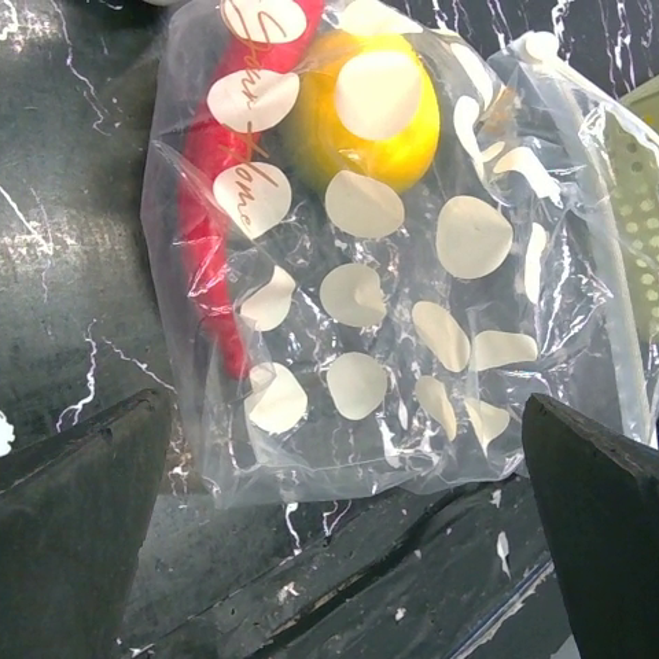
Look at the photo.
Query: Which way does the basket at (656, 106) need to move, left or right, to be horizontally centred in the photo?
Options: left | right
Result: left
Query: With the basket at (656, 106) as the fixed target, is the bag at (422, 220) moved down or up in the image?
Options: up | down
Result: up
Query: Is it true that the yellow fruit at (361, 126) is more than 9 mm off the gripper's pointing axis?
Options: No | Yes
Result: Yes
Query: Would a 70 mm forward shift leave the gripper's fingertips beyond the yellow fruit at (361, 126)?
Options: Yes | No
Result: No
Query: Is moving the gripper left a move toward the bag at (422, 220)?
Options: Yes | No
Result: No
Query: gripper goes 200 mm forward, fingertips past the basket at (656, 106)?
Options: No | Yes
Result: No
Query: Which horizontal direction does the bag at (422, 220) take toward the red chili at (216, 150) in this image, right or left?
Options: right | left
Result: left
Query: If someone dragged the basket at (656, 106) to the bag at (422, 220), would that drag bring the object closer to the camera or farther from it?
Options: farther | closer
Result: closer
